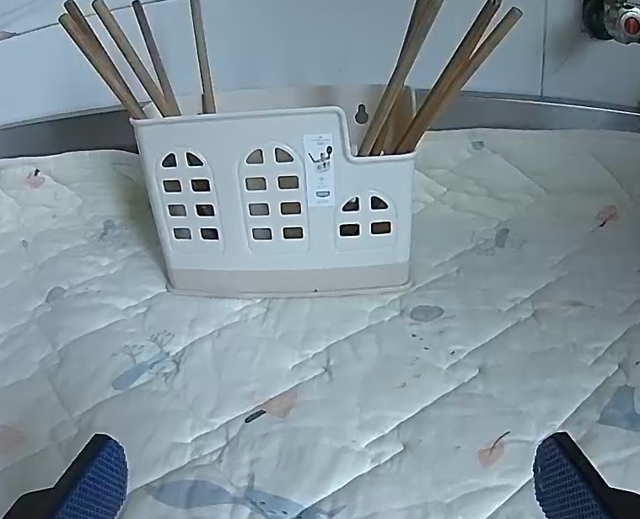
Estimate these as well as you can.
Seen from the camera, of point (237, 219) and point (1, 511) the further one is point (237, 219).
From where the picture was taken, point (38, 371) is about 326 mm away.
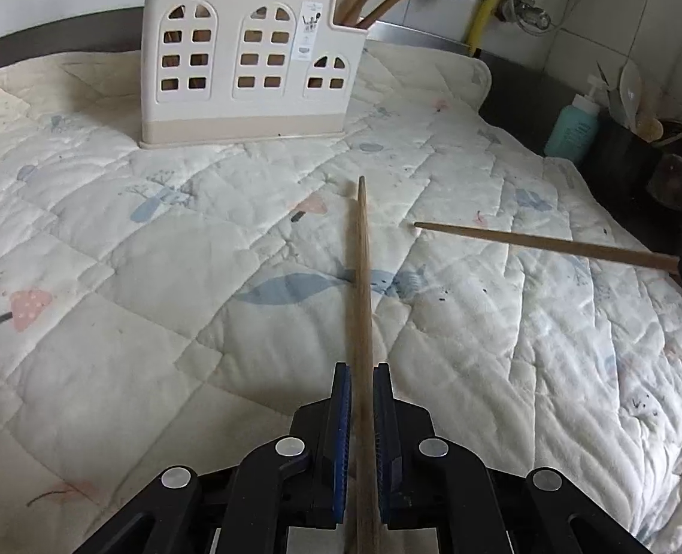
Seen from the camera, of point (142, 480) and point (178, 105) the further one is point (178, 105).
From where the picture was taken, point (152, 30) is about 198 mm away.
